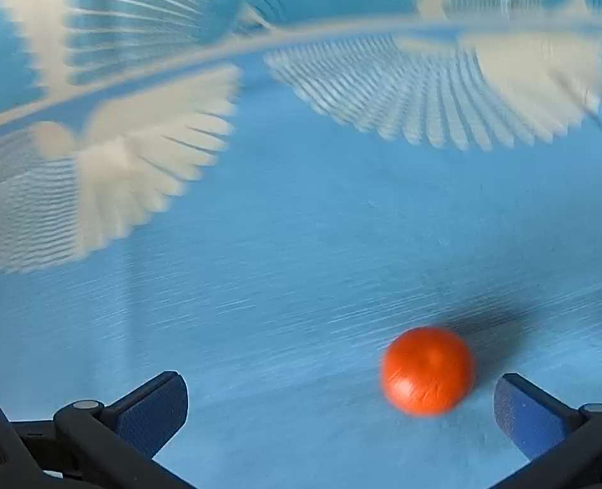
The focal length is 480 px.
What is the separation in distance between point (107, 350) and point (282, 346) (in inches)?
3.58

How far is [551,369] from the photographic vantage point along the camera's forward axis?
0.574 ft

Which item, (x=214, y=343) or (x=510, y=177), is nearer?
(x=214, y=343)

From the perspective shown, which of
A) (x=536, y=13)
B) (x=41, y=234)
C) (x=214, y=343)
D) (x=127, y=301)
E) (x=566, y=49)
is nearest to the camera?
(x=214, y=343)

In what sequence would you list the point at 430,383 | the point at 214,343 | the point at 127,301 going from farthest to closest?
the point at 127,301
the point at 214,343
the point at 430,383

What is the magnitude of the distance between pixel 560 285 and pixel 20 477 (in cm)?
21.8

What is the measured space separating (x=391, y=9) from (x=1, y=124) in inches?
12.74

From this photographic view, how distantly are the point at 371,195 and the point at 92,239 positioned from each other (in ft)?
0.546

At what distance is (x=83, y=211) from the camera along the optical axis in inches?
11.16

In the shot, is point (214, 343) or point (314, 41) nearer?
point (214, 343)

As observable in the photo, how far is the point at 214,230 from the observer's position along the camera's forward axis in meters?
0.255

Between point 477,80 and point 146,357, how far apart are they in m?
0.271

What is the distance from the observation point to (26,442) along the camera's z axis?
0.084 m

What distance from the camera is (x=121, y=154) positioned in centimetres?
30.7

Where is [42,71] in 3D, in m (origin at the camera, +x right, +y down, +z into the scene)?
(-0.200, -0.133, 0.307)

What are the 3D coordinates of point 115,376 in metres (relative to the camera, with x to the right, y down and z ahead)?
(-0.091, 0.063, 0.211)

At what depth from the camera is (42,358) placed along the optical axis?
223 mm

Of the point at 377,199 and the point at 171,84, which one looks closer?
the point at 377,199

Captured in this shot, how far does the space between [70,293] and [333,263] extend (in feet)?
0.492

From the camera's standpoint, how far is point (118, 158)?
1.004 feet

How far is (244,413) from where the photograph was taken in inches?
7.51

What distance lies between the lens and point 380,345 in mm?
198

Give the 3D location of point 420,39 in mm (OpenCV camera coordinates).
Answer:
(89, -159, 333)
